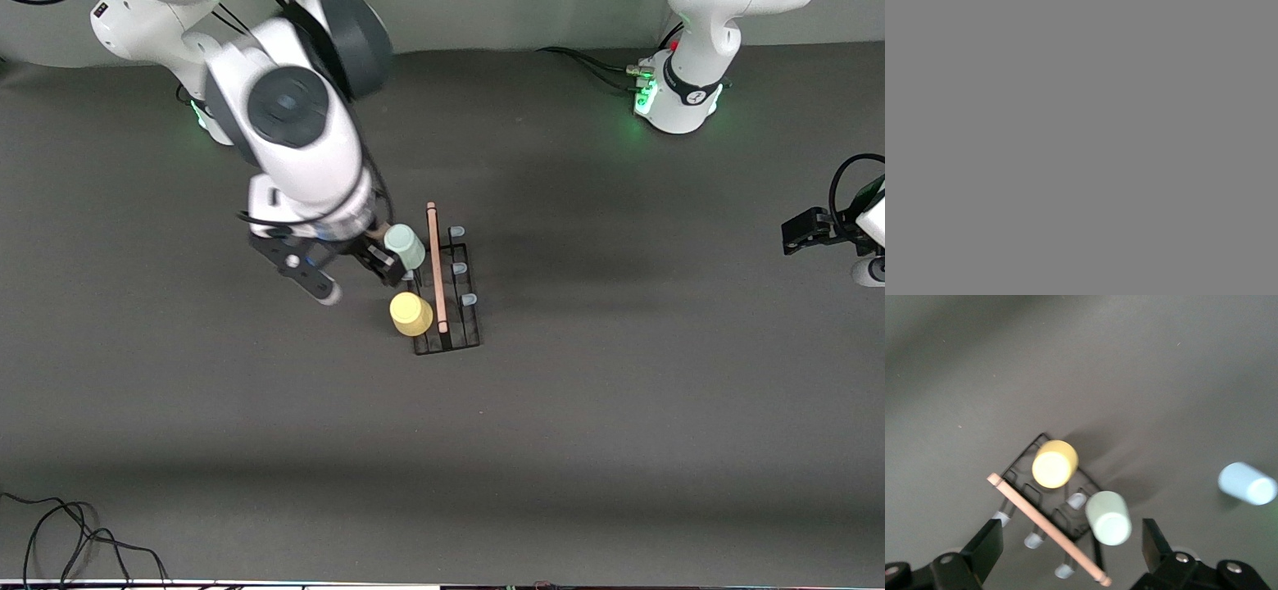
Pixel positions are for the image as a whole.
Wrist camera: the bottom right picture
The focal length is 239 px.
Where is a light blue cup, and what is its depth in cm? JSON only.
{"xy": [1246, 484], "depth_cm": 47.1}
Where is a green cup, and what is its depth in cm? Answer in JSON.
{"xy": [1109, 518], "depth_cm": 37.3}
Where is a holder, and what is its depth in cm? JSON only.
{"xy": [1021, 460], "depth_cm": 50.7}
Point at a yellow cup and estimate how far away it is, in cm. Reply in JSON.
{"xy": [1054, 463], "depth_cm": 35.6}
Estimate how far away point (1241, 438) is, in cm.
52.9
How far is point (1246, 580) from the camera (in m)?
0.09
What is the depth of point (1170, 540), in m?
0.56
